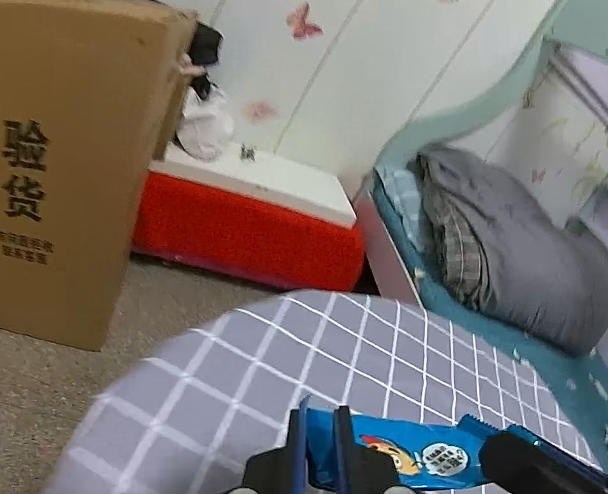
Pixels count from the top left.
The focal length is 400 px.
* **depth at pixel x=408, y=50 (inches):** 49.9
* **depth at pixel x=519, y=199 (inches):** 54.7
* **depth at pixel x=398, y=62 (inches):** 50.9
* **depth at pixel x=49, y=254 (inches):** 29.3
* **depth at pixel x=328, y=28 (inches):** 47.2
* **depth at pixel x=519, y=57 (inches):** 50.2
